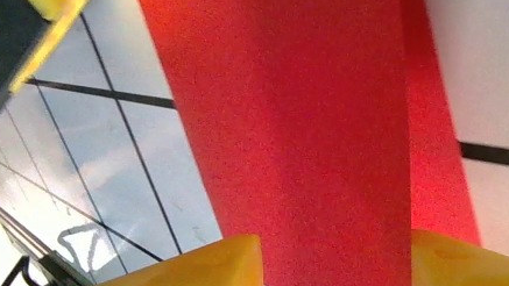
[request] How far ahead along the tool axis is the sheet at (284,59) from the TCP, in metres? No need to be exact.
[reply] 0.03
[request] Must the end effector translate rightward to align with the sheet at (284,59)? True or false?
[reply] False.
